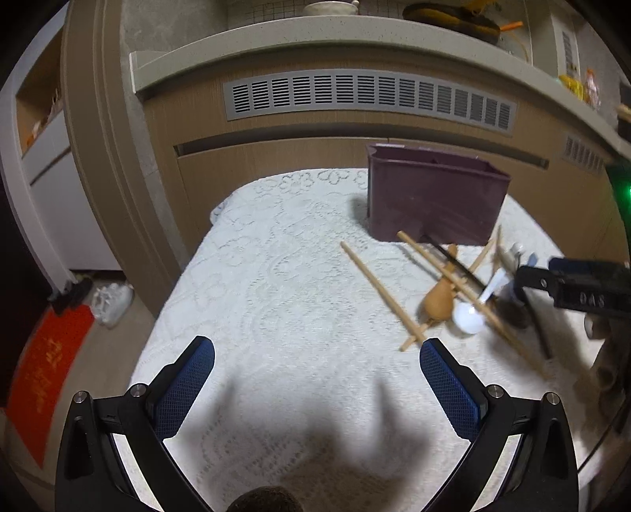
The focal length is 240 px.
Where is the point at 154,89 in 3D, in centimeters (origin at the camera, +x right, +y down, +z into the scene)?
(-33.4, -36.6, 31.5)

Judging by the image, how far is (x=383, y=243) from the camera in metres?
0.29

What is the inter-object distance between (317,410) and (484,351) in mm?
150

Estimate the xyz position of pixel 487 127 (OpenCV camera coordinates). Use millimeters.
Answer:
(340, -277, 333)

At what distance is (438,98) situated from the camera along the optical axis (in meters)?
0.32

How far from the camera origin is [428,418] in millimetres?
135

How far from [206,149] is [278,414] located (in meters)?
0.49

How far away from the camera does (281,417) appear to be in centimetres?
14.5

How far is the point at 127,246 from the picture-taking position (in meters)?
0.43

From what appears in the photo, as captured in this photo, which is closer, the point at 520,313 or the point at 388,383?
the point at 388,383

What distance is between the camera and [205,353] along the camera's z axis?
9.5cm

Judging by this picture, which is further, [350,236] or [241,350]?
[350,236]

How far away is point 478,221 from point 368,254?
154mm

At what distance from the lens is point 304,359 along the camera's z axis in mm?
181

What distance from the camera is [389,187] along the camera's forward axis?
0.25m

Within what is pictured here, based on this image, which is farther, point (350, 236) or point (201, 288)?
point (350, 236)

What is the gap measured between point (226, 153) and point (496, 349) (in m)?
0.52

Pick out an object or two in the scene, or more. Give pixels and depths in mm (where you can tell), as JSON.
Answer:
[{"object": "box", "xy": [434, 193], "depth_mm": 241}, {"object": "red mat", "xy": [43, 374]}]
